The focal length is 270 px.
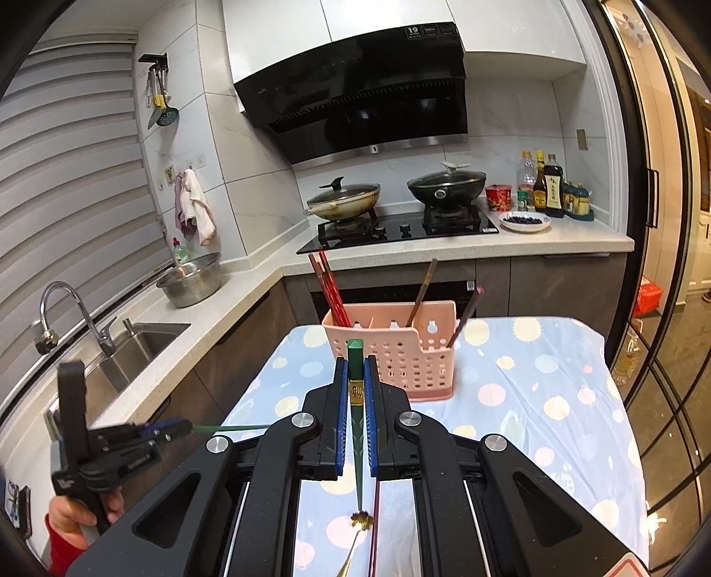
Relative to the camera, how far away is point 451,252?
0.805 m

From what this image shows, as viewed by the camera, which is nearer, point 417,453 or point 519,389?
point 417,453

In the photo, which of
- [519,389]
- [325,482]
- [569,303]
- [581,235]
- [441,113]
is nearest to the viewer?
[325,482]

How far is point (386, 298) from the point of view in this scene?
95.4cm

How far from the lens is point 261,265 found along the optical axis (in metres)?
1.048

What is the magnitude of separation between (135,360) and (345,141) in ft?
4.224

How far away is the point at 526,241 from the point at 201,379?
3.320 feet

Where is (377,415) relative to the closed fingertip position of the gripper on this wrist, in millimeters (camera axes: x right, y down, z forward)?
(5, -1, -51)

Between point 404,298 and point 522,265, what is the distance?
16.61 inches

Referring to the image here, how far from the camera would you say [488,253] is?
775mm

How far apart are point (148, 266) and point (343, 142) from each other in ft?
3.531

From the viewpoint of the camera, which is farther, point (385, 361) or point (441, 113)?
point (441, 113)

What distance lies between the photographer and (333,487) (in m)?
0.300

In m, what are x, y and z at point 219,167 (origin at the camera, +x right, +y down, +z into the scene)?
(-0.512, -0.482, 0.846)

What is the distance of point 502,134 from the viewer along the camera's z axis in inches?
40.20

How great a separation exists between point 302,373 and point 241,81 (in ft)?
3.728

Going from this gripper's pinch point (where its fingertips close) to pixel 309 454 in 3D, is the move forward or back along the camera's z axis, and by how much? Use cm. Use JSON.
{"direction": "back", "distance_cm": 6.3}

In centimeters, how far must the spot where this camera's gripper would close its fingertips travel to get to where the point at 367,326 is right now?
30.9

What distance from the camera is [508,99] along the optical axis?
0.917m

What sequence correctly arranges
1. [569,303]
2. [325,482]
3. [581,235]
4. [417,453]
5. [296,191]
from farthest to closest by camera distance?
[296,191] → [569,303] → [581,235] → [325,482] → [417,453]

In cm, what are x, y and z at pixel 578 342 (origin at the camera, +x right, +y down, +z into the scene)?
(43.5, 8.7, 40.7)

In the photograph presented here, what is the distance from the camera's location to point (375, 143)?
1145mm

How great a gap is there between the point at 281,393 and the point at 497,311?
75.4cm

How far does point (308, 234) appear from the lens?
1330 mm

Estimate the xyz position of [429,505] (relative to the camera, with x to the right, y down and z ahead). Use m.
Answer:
(0.015, 0.044, 0.044)

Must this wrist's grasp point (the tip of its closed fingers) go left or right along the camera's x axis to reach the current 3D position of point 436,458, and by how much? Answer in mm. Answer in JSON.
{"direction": "right", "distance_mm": 19}

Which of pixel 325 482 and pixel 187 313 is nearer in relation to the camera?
pixel 325 482
